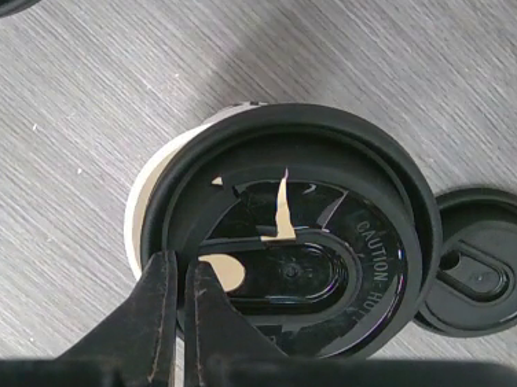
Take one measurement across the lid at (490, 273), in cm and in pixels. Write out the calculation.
Actual size ≈ 8.0 cm
Edge pixels: (479, 335), (505, 192)
Size in the image = √((505 - 479)² + (335 - 192)²) = 145 px
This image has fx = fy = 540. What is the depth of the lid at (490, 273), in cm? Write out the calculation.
Depth = focal length × actual size / size in the image = 540 × 8.0 / 145 = 29.8 cm
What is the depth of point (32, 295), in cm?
34.3
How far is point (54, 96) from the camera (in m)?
0.294
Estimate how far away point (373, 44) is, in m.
0.265
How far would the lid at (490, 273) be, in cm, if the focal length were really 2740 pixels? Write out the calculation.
Depth = focal length × actual size / size in the image = 2740 × 8.0 / 145 = 151.2 cm
